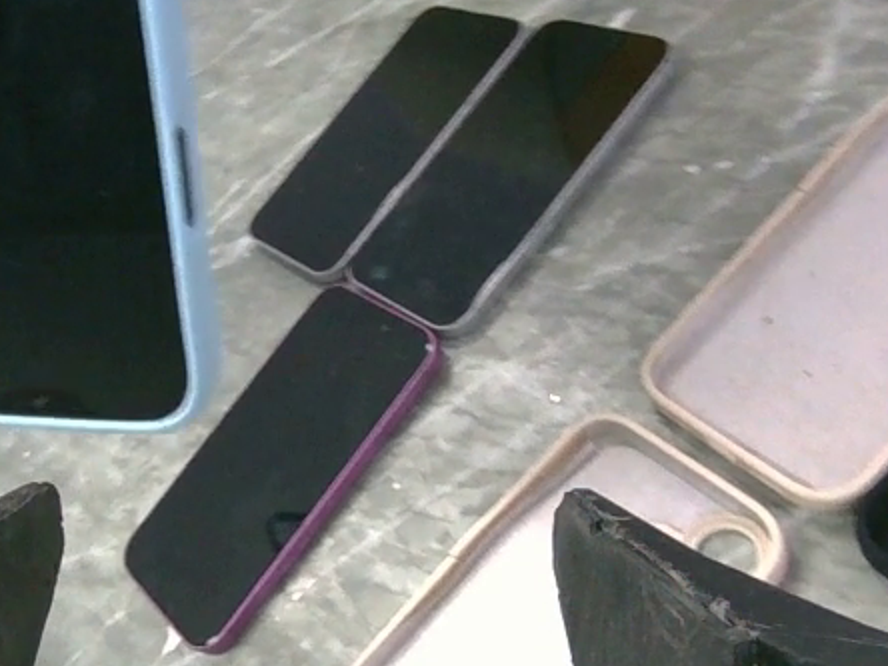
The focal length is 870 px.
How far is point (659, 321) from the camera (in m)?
0.29
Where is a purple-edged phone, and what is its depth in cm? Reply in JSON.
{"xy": [265, 483], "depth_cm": 33.4}
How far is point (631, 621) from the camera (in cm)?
10.9
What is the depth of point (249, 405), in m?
0.36
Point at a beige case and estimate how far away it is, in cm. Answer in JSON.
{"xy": [883, 287], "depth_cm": 25.6}
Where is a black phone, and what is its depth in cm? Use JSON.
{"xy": [477, 211], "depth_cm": 34.7}
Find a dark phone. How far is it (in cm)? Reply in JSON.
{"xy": [317, 213], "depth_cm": 39.5}
